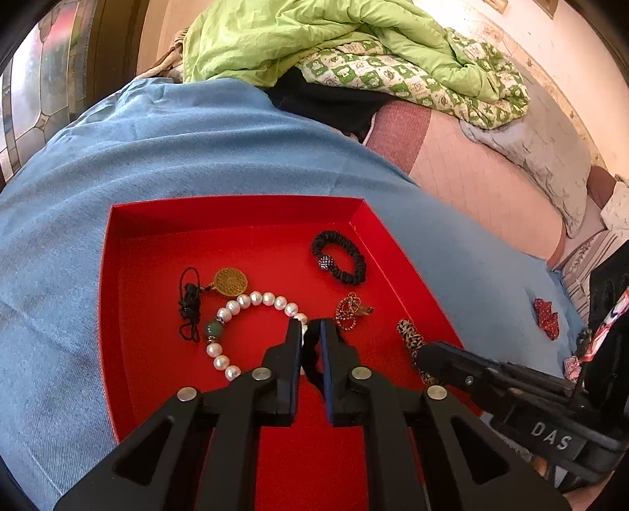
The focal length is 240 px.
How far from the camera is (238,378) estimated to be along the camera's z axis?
0.238ft

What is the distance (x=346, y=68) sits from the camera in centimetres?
38.1

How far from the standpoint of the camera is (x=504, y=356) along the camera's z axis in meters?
0.221

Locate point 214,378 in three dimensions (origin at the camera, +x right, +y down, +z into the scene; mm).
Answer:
(-58, 71, 120)

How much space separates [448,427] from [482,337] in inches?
9.95

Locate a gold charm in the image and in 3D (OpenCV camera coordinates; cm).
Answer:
[352, 311], at (2.9, 4.3, 18.3)

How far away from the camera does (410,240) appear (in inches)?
11.87

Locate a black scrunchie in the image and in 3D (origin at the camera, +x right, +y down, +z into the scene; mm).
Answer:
(312, 355), at (-1, 49, 112)

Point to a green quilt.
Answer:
(314, 42)

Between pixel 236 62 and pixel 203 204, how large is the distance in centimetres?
36.9

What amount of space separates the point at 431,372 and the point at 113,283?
0.203 metres

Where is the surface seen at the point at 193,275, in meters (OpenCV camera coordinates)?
(-0.086, 0.014, 0.156)

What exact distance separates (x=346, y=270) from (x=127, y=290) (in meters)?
0.180

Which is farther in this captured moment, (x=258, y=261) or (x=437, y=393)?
(x=258, y=261)

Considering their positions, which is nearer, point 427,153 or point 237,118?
point 237,118

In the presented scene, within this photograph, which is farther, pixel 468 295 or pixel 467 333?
pixel 468 295

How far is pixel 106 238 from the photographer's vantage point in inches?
4.29

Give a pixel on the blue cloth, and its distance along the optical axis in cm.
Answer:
(176, 149), 23.4 cm

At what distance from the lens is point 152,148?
216mm

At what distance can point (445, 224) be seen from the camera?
386 millimetres

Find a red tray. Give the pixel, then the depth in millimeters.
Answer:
(235,208), 187 millimeters

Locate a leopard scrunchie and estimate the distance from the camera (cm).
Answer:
(409, 335), 18.7 cm

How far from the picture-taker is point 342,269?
217 millimetres
